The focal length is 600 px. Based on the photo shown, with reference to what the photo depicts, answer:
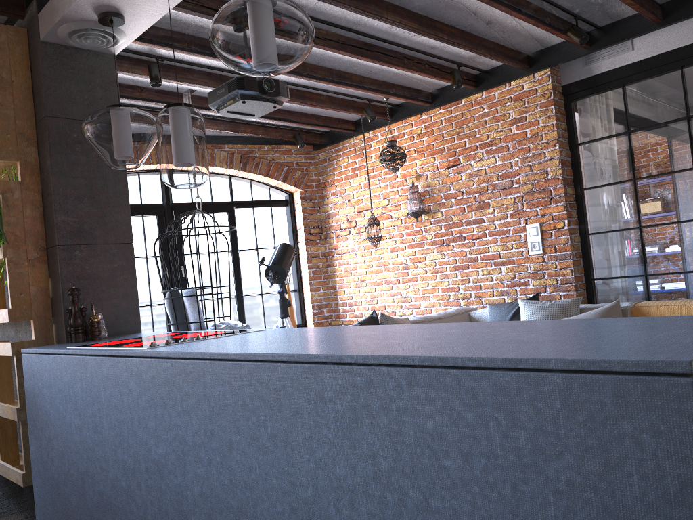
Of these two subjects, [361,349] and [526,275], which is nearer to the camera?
[361,349]

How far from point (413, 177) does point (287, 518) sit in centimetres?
484

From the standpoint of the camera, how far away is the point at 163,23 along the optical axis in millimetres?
3750

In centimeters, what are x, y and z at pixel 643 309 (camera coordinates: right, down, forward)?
(206, 32, 415)

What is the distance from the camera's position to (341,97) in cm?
560

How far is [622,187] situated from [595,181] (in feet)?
0.75

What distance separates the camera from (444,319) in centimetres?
499

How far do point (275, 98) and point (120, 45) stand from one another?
943 mm

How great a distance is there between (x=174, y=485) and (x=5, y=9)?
2.74m

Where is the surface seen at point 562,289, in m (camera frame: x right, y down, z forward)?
(1.77, 0.21, 4.93)

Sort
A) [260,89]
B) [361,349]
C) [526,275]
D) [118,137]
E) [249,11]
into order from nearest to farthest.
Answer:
[361,349] < [249,11] < [118,137] < [260,89] < [526,275]

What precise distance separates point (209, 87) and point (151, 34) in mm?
900

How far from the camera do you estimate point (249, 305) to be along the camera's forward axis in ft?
144

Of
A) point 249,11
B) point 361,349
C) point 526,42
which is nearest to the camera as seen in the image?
point 361,349

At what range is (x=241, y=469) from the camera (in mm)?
1589

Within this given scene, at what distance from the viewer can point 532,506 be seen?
0.98 m

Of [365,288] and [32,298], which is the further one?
[365,288]

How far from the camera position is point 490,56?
460cm

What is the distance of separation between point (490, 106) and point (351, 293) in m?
2.53

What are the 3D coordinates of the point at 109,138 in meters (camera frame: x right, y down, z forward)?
(-1.09, -0.58, 2.78)

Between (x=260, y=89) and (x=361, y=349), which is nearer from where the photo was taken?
(x=361, y=349)

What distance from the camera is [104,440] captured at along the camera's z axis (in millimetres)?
2239

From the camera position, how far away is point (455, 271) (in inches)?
224
